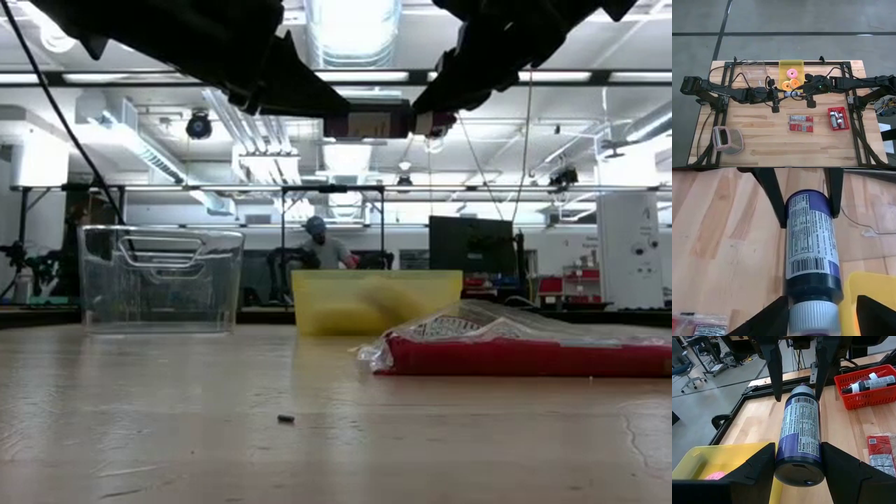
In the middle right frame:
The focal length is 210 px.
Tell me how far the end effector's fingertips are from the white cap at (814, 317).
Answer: 1.7 centimeters.
